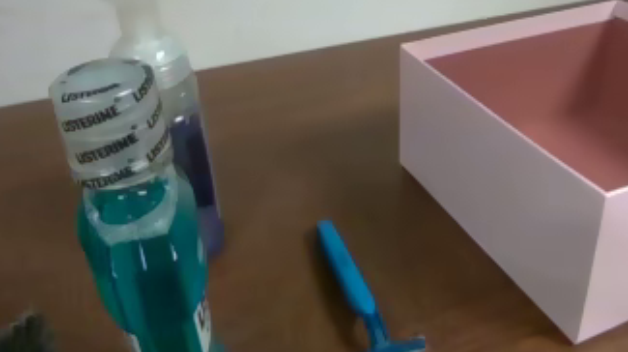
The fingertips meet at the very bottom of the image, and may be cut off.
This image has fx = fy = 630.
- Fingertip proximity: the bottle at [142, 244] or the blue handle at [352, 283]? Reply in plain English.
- Looks like the bottle.
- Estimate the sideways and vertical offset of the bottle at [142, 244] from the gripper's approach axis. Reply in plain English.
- Aligning the claw with the bottle at [142, 244] in the gripper's frame takes 0.067 metres to the left and 0.045 metres down.
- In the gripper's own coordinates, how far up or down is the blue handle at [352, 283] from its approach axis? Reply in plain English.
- In gripper coordinates, the vertical correction needed to align with the blue handle at [352, 283] is 0.150 metres down.
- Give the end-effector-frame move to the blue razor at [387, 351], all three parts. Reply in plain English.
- 0.011 metres to the right, 0.164 metres down and 0.155 metres forward in the gripper frame.
